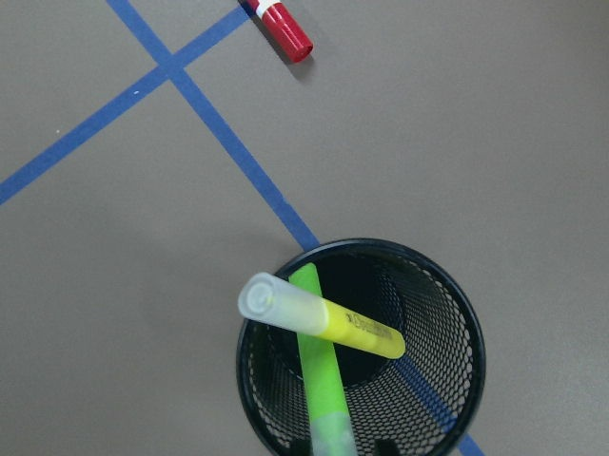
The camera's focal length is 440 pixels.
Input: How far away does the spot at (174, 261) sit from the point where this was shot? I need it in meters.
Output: It's roughly 0.252 m from the lens.
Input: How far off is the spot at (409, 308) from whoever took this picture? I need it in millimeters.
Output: Roughly 238 mm.
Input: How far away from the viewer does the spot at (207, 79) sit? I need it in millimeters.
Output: I'd say 258 mm.
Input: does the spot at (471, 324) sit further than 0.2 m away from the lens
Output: no
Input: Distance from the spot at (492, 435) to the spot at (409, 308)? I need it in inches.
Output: Around 3.7 in, point to point.
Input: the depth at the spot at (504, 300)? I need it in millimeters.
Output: Depth: 258 mm.
